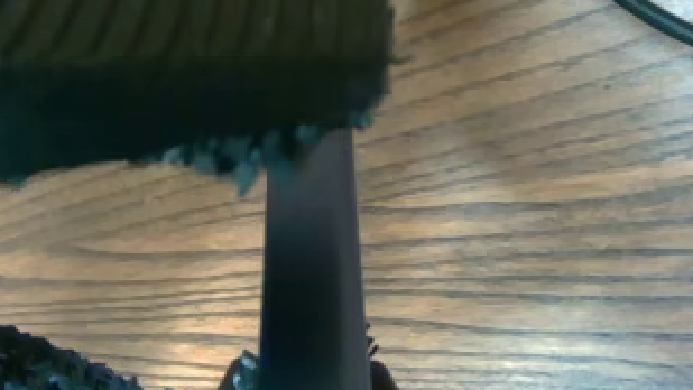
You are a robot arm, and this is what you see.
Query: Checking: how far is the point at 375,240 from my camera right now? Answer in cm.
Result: Approximately 23.2 cm.
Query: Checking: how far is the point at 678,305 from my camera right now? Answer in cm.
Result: Approximately 19.3 cm.
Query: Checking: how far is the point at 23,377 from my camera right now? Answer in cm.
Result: Approximately 13.3 cm.
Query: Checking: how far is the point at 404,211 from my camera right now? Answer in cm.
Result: Approximately 22.6 cm.
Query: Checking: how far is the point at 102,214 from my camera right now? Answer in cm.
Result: Approximately 28.8 cm.
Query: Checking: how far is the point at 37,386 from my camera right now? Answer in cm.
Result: Approximately 13.3 cm.
